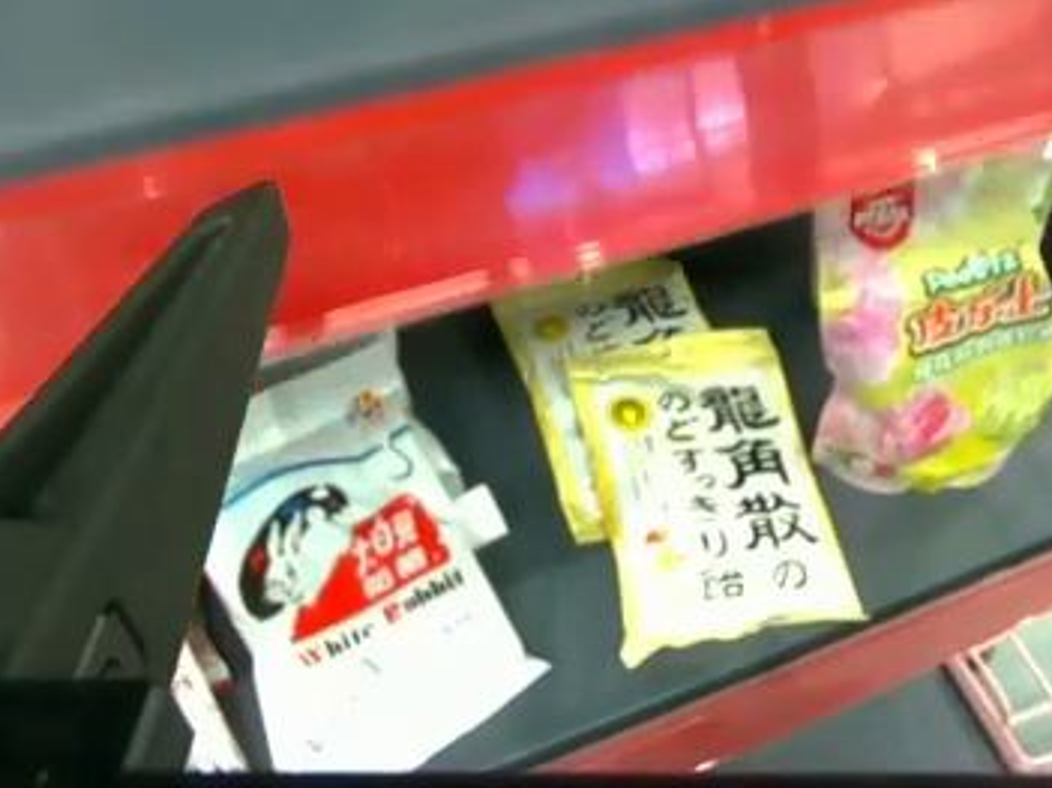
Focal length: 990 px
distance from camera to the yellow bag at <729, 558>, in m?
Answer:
0.523 meters
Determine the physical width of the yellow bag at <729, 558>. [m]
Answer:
0.120 meters
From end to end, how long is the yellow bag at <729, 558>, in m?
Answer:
0.180 meters
